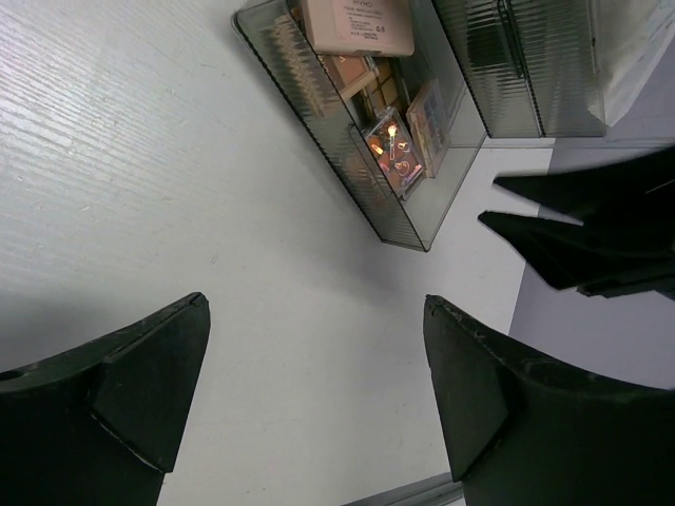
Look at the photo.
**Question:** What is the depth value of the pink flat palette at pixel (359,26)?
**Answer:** 28 cm

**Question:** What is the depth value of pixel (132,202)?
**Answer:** 22 cm

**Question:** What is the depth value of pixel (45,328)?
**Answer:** 20 cm

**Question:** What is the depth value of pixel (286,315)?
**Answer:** 32 cm

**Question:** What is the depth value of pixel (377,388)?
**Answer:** 44 cm

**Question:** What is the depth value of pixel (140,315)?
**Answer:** 24 cm

